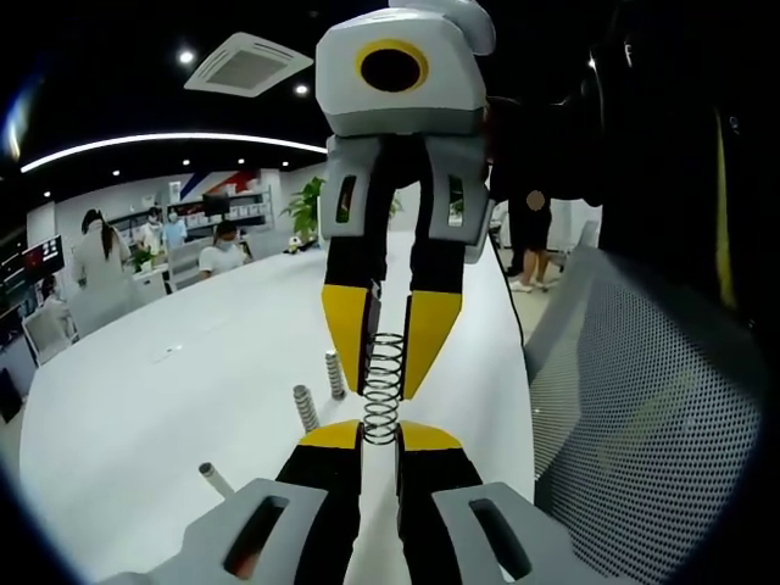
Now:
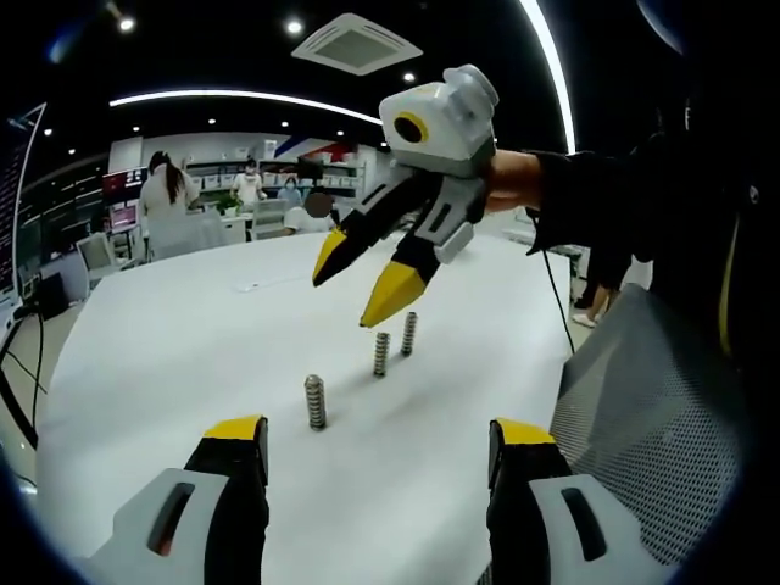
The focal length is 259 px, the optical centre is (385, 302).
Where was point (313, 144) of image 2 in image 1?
[216, 178]
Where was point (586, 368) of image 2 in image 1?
[547, 354]
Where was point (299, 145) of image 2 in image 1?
[202, 182]
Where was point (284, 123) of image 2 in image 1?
[186, 162]
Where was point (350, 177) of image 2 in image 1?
[257, 204]
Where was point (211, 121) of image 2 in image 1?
[115, 172]
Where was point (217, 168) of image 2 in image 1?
[128, 222]
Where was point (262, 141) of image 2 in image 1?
[167, 185]
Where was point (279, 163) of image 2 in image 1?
[186, 205]
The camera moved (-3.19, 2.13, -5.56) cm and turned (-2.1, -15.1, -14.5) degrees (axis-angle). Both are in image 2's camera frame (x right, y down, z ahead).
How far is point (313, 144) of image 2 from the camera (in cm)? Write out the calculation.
In image 1: (216, 178)
Lens distortion: too large to triangulate
Depth by eye ≈ 515.2 cm
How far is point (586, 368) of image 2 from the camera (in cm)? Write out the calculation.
In image 1: (547, 354)
Lens distortion: too large to triangulate
Depth by eye ≈ 27.0 cm
